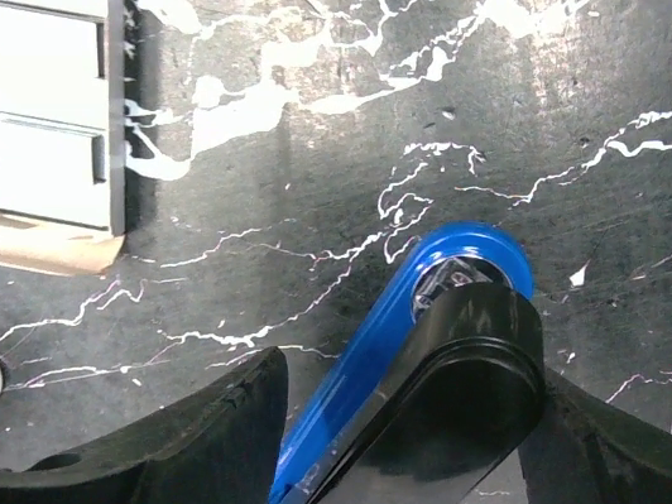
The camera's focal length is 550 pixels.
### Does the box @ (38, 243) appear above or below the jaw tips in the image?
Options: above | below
above

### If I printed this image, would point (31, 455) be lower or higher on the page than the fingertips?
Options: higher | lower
lower

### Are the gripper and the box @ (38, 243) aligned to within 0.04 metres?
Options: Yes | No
No

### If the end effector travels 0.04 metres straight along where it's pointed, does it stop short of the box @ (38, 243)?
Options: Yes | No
No

